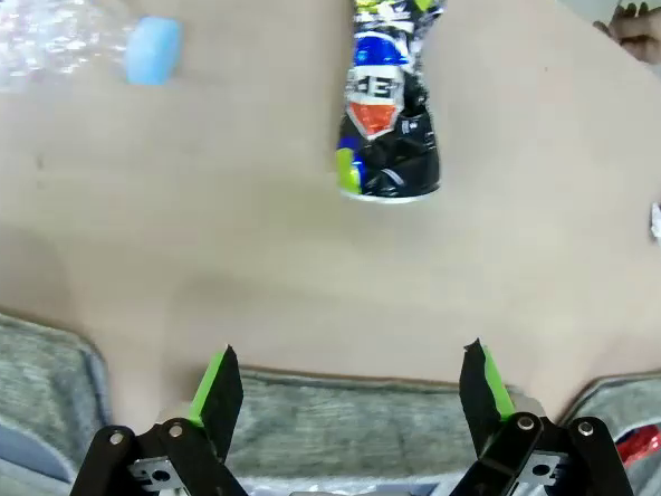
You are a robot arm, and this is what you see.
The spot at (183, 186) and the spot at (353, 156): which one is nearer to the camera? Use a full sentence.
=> Between the spot at (183, 186) and the spot at (353, 156), the one closer to the camera is the spot at (353, 156).
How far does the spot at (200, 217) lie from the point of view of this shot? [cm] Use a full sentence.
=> The spot at (200, 217) has a depth from the camera of 21.6 centimetres.
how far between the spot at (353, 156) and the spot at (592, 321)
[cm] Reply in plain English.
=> Straight-line distance, the spot at (353, 156) to the spot at (592, 321): 27.6 centimetres.
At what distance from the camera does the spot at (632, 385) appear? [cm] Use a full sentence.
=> The camera's distance to the spot at (632, 385) comes out to 33.5 centimetres.
